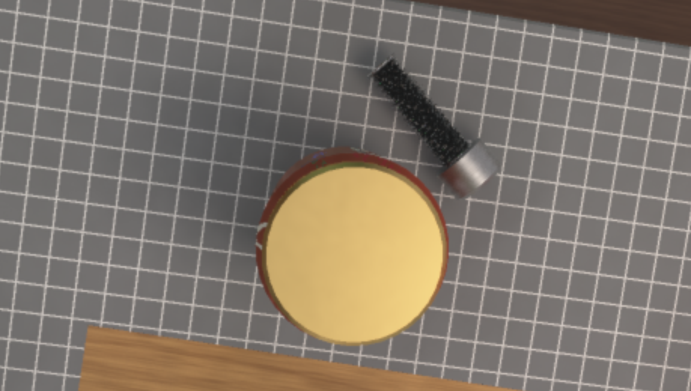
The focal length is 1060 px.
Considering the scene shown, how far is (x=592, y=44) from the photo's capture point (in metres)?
0.579

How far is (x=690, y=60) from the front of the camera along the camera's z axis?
58.2cm

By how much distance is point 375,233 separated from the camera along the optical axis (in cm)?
43.5

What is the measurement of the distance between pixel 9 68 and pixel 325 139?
170 millimetres

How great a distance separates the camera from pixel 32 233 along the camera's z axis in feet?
1.888

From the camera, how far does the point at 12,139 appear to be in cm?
57.2

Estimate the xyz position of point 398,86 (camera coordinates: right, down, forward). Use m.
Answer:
(0.028, -0.057, 0.554)

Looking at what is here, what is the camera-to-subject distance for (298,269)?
1.427 ft

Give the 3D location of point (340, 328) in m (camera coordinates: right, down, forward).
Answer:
(-0.002, 0.055, 0.437)

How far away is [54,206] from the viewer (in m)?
0.575

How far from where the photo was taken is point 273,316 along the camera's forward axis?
1.913 ft

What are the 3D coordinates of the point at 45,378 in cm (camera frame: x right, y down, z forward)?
(-16.2, 9.9, 58.1)

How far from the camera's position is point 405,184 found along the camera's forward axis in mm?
434
